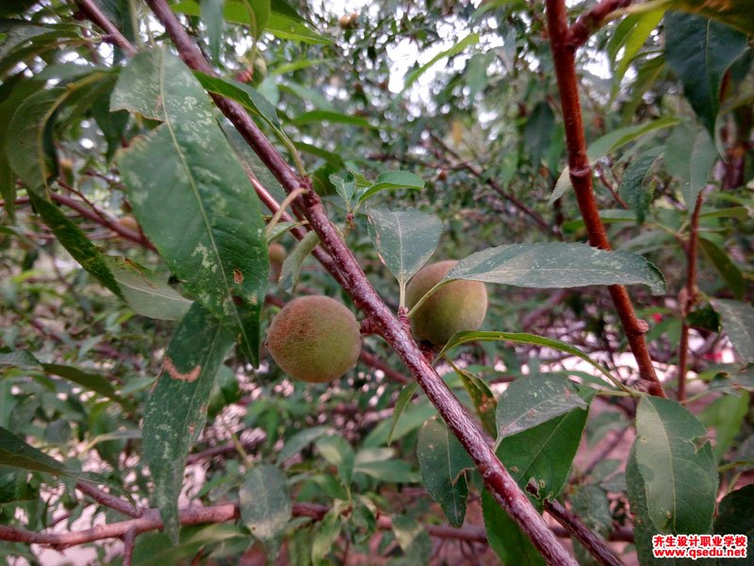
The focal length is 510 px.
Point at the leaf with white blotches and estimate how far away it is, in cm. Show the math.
Position in the image: (193, 194)
Edges: (142, 53), (255, 361)
Apparent size = √((255 − 142)² + (361 − 53)²) = 328 px
Actual size ≈ 7.7 cm
Distance = focal length × actual size / apparent size = 510 × 7.7 / 328 = 12.0 cm
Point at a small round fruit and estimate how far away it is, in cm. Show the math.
Position in the image: (315, 339)
Edges: (267, 333), (360, 344)
Apparent size = √((360 − 267)² + (344 − 333)²) = 94 px
Actual size ≈ 3.3 cm
Distance = focal length × actual size / apparent size = 510 × 3.3 / 94 = 17.9 cm
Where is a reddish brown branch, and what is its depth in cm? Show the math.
Position in the image: (687, 298)
Edges: (680, 400), (700, 192)
Apparent size = √((700 − 680)² + (400 − 192)²) = 209 px
Actual size ≈ 10.5 cm
Distance = focal length × actual size / apparent size = 510 × 10.5 / 209 = 25.6 cm
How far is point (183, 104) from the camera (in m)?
0.124
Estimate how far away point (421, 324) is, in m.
0.200
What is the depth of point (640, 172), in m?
0.250
